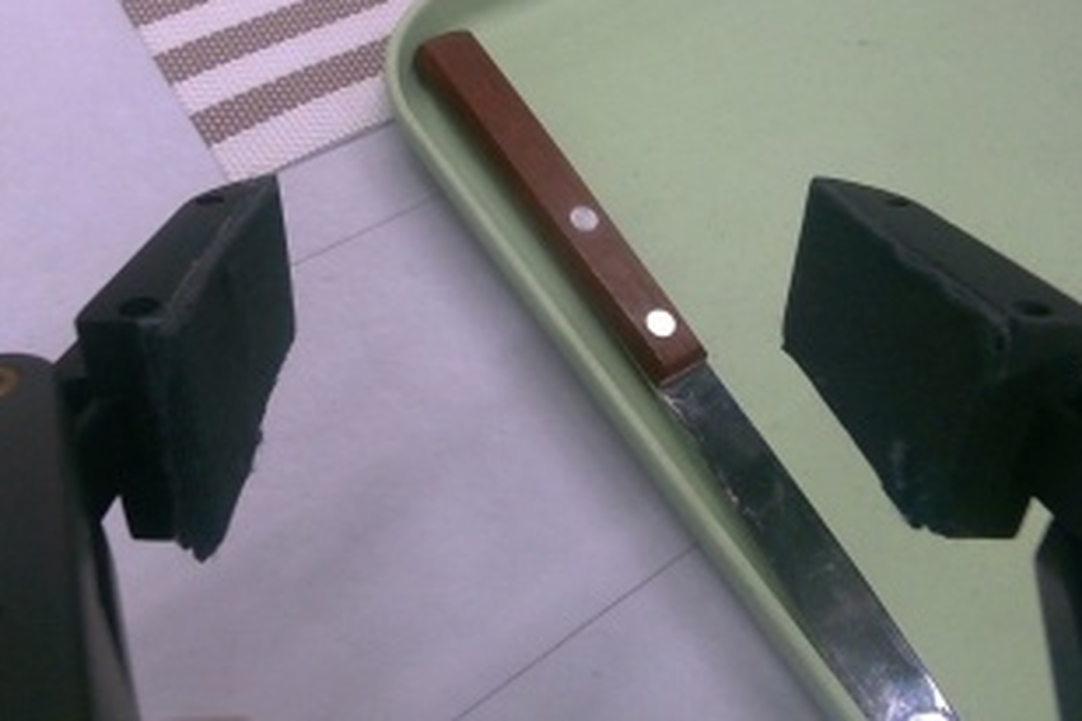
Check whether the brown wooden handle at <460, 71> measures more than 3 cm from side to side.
Nope
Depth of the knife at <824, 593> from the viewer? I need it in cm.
13.8 cm
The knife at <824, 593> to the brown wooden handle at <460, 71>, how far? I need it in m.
0.132 m
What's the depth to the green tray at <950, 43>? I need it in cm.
19.8 cm
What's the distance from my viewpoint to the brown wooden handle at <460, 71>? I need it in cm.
17.7 cm
